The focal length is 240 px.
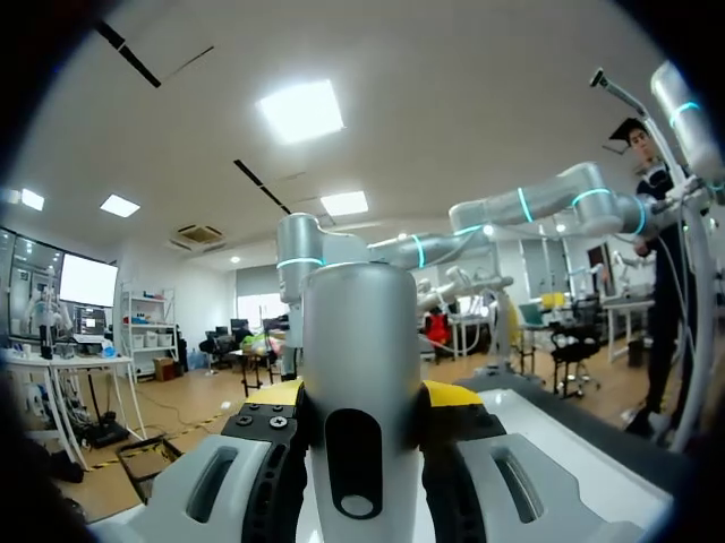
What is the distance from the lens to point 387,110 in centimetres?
169.7

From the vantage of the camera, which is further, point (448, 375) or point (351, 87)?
point (448, 375)

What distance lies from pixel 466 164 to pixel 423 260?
8.382 feet

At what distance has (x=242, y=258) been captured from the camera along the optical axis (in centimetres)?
484.1

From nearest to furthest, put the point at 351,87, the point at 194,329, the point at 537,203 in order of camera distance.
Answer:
the point at 537,203, the point at 351,87, the point at 194,329

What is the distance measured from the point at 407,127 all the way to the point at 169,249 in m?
5.051

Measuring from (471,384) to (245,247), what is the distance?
15.345ft

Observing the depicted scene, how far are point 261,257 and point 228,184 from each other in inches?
108.94

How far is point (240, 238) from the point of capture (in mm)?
4003

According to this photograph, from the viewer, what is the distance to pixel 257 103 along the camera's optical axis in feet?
4.323

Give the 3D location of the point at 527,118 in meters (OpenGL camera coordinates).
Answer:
(1.586, 1.616, -1.579)

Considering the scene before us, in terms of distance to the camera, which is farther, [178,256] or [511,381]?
[178,256]

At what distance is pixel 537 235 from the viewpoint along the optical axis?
4195 mm

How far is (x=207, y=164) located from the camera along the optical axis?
192.1 cm

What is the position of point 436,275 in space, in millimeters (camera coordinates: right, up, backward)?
(1554, 101, -5301)

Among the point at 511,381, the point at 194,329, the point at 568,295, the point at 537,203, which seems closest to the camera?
the point at 537,203

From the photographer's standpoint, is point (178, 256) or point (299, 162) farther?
point (178, 256)

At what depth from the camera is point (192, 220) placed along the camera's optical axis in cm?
293.6

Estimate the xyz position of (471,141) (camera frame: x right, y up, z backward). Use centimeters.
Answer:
(111.1, 148.4, -209.3)

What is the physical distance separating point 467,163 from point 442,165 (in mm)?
321

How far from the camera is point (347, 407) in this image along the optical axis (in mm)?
75

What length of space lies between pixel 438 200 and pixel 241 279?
472.3 cm

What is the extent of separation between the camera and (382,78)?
134.6 centimetres
